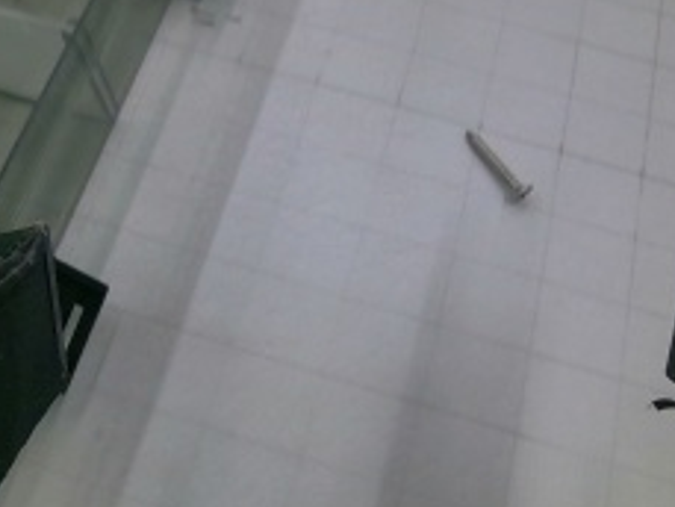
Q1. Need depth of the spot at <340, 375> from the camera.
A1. roughly 155 mm

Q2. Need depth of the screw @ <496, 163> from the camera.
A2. roughly 174 mm

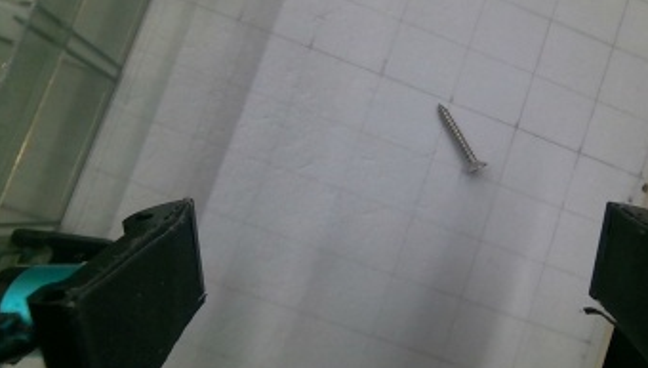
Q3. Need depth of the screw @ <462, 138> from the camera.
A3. roughly 127 mm

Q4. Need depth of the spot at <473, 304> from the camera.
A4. roughly 126 mm

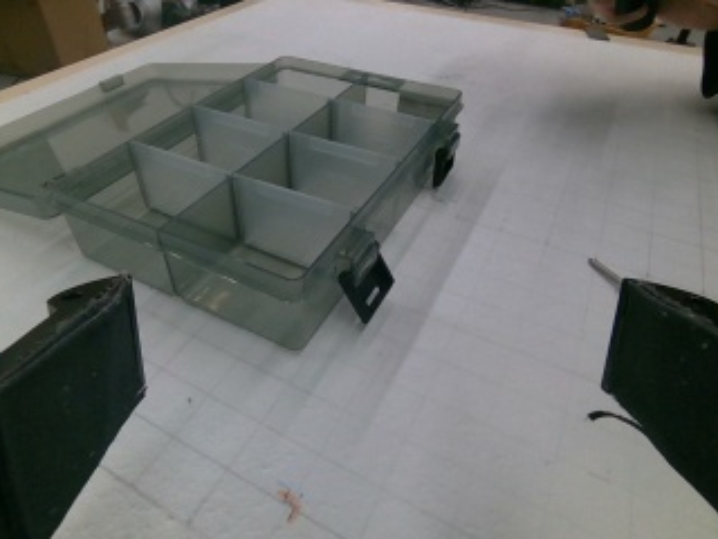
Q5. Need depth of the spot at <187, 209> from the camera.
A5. roughly 193 mm

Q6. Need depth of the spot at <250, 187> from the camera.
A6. roughly 212 mm

